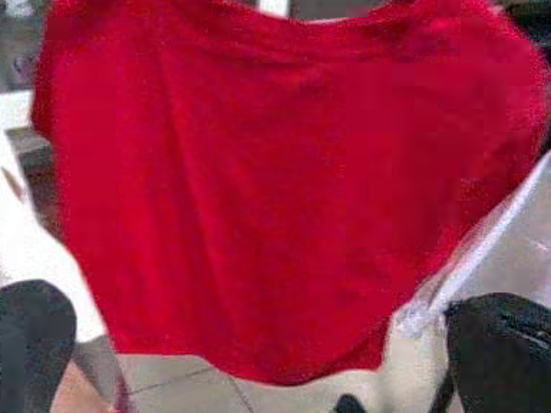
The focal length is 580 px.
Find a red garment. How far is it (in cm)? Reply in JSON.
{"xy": [270, 175], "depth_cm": 45.5}
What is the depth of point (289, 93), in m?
0.408
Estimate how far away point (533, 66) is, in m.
0.345
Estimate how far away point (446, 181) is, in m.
0.400
